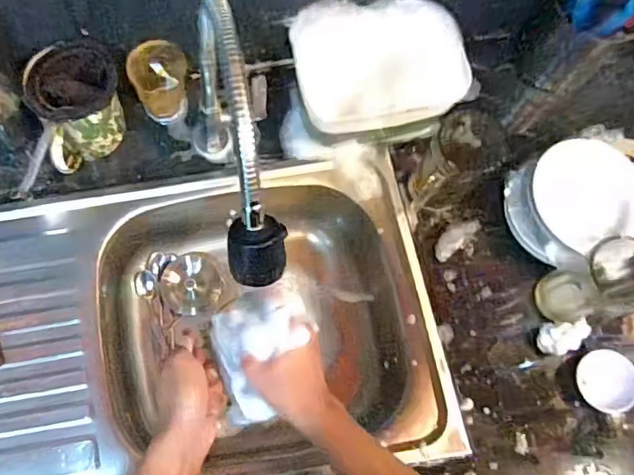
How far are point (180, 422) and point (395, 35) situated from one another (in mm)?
508

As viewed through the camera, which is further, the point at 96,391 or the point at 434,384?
the point at 434,384

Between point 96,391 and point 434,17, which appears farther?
point 434,17

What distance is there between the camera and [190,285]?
720 millimetres

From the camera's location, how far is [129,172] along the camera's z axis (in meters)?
0.681

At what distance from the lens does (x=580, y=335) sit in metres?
0.637

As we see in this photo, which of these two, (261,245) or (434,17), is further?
(434,17)

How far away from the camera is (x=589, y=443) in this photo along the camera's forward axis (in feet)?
2.054

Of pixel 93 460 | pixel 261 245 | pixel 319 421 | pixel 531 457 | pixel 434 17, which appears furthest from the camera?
pixel 434 17

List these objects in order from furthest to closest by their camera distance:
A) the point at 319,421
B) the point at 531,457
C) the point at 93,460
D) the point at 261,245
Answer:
1. the point at 531,457
2. the point at 93,460
3. the point at 319,421
4. the point at 261,245

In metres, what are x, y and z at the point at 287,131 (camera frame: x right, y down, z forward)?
(-0.045, -0.137, 0.706)

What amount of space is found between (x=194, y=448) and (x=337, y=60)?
46.4 centimetres

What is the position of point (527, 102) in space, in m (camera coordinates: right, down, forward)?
(0.295, -0.189, 0.847)

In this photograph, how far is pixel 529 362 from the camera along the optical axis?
645 millimetres

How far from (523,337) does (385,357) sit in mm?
164

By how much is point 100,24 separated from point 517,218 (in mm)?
551

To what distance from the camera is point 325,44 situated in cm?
64.0

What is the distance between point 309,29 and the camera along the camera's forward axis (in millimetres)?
641

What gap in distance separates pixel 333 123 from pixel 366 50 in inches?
3.43

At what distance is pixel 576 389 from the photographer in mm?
638

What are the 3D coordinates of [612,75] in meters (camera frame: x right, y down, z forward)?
(0.376, -0.205, 0.789)

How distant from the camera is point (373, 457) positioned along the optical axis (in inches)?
17.79

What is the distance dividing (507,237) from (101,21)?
1.814 ft
